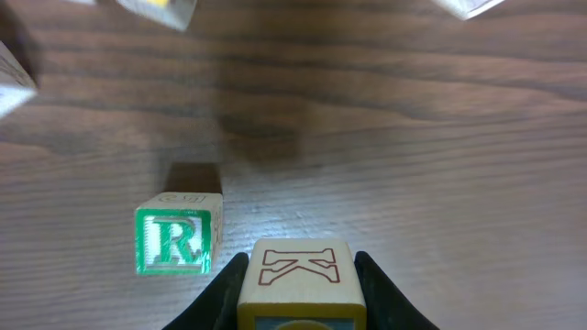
Which one is deeper in the image, point [489, 292] or point [178, 43]? Answer in a sentence. -> Between point [178, 43] and point [489, 292], the more distant from the lens is point [489, 292].
Tell me the distance from the viewpoint to point [289, 159]. Answer in millimeters. Answer in a sentence. -> Point [289, 159] sits 151 mm from the camera.
If I'm looking through this camera, how far away is point [248, 172], in millimeters? Answer in a sentence. -> From the lens, point [248, 172] is about 149 mm away.
How far into the scene is point [40, 102], counting from the camera, in millimeters? Answer in a sentence. -> The camera is separated from point [40, 102] by 136 mm.
Find the distance between point [40, 102] and point [248, 172]. Answer in millimeters. Answer in a sentence. -> The real-world distance between point [40, 102] and point [248, 172] is approximately 101 mm.
What's the camera depth reading for point [430, 253], in millimeters? Answer in a sentence. -> Relative to the camera, point [430, 253] sits at a depth of 164 mm.
Tell me the distance from the camera to point [571, 171]. Answer in millimeters. Answer in a sentence. -> The range from the camera to point [571, 171] is 167 mm.
What distance separates point [489, 292] from point [178, 43], in millimeters? Answer in a sentence. -> The 3D distance between point [489, 292] and point [178, 43] comes to 215 mm.
